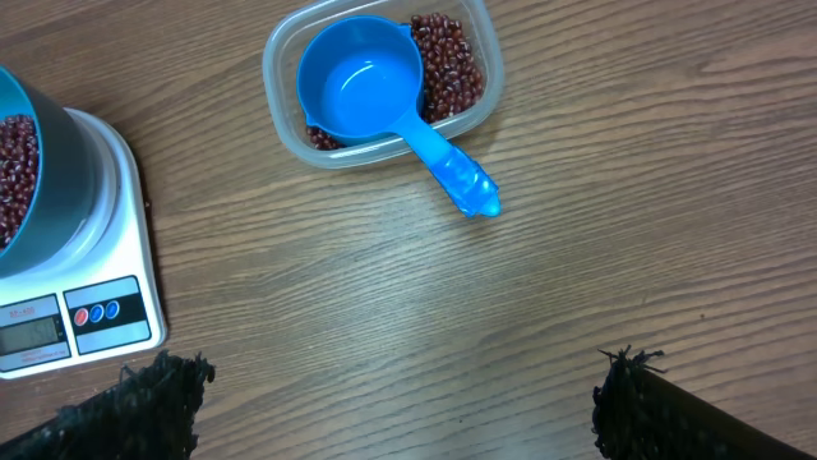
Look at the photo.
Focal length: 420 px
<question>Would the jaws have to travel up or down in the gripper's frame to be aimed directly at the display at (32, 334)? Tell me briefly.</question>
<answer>Shift down.</answer>
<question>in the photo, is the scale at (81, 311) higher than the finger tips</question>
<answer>Yep.</answer>
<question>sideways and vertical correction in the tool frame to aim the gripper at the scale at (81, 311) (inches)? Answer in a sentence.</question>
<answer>Move the gripper 10.7 in to the left and 5.3 in down.</answer>
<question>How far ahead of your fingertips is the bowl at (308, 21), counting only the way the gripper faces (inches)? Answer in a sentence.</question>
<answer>Only counting the approach direction, the bowl at (308, 21) is forward of the fingertip plane by 9.9 in.</answer>
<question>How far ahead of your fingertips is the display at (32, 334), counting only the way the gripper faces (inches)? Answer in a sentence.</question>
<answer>Only counting the approach direction, the display at (32, 334) is forward of the fingertip plane by 8.1 in.</answer>
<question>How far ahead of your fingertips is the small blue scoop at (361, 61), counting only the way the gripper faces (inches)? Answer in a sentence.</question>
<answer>Only counting the approach direction, the small blue scoop at (361, 61) is forward of the fingertip plane by 10.6 in.</answer>
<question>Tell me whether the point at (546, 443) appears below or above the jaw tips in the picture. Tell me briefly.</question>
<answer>The point at (546, 443) appears below the jaw tips in the picture.</answer>
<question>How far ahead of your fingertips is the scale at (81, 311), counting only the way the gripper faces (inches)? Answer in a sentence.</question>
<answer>Only counting the approach direction, the scale at (81, 311) is forward of the fingertip plane by 8.2 in.</answer>
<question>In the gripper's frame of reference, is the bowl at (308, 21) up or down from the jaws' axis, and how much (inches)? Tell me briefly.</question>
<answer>It's 3.3 in up in the gripper's frame.</answer>
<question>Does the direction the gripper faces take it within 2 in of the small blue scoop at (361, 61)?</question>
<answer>Nope.</answer>
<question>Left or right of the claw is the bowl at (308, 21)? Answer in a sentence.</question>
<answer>Compared with the jaws, the bowl at (308, 21) is off to the left.</answer>
